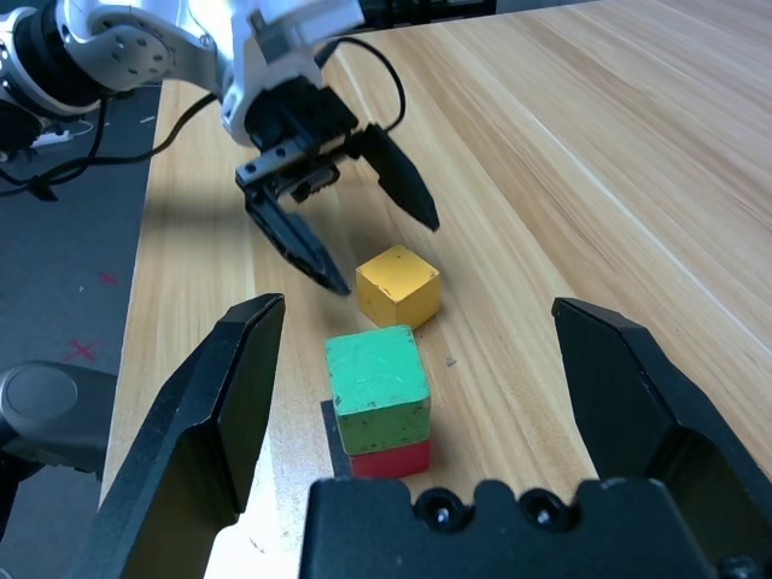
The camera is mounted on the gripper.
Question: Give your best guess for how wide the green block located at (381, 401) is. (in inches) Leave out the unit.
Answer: 1.6

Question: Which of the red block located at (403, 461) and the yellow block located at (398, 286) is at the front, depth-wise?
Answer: red block

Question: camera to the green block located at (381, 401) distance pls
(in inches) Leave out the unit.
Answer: 7.8

